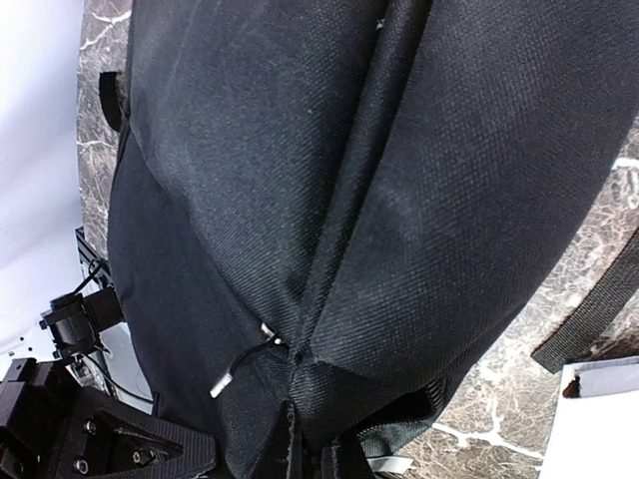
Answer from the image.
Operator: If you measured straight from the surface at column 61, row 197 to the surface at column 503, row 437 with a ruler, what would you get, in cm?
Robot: 74.2 cm
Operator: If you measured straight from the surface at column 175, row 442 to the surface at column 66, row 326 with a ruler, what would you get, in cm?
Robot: 38.5 cm
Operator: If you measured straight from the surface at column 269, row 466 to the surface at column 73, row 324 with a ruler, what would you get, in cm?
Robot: 47.2 cm
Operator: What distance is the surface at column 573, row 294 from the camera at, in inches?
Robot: 6.3 in
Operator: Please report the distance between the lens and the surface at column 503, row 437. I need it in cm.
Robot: 20.7 cm
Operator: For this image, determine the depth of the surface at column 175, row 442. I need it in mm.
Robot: 124 mm
